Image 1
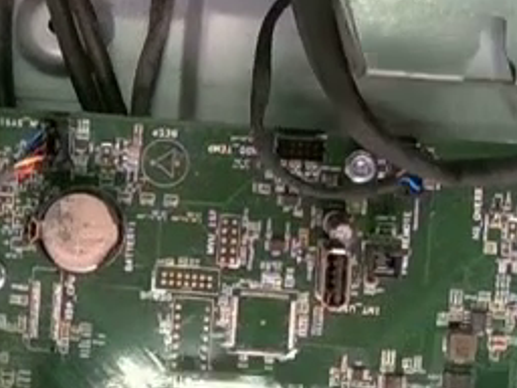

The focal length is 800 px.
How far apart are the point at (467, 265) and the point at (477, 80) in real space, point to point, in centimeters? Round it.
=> 9
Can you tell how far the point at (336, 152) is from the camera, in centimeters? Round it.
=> 21
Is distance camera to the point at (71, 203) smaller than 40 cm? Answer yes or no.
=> yes
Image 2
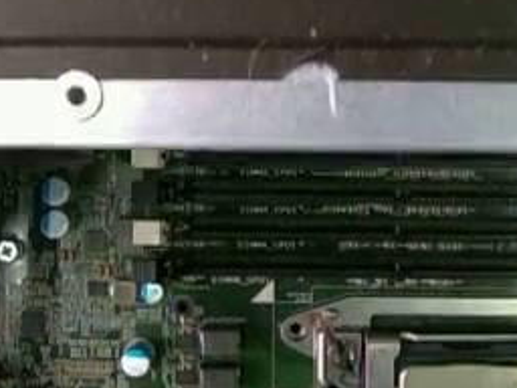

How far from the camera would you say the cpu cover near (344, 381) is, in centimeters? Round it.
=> 23
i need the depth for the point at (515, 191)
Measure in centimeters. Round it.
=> 23
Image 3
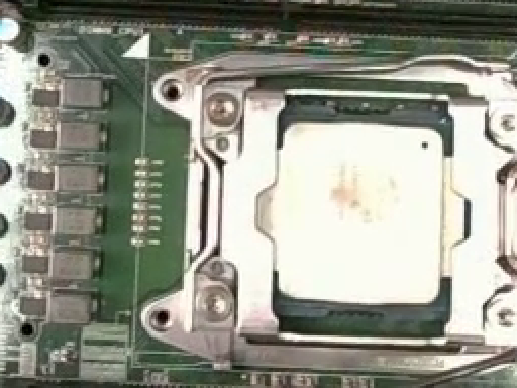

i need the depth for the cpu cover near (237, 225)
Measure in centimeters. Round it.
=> 19
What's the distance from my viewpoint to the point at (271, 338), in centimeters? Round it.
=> 20
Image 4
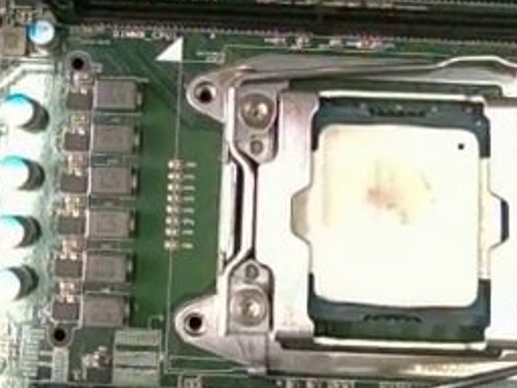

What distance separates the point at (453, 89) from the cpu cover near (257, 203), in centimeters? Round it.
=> 6
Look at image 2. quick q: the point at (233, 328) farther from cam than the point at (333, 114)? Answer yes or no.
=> yes
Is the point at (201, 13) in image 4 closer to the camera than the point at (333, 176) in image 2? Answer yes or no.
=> yes
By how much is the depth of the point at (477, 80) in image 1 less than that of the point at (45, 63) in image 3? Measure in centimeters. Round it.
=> 7
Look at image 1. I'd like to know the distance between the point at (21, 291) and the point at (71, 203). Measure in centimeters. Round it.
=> 3
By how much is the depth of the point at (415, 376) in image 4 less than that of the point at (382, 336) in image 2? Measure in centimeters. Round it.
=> 3
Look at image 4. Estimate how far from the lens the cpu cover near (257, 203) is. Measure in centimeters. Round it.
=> 19
